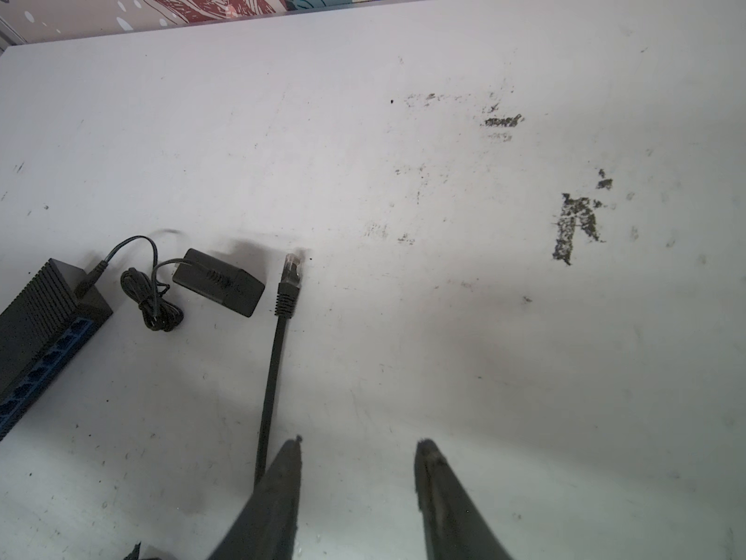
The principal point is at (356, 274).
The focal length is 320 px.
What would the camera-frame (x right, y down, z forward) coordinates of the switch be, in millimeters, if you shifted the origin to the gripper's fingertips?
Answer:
(-267, 17, 143)
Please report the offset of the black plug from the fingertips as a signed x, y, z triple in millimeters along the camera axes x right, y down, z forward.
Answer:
(-47, -46, 127)
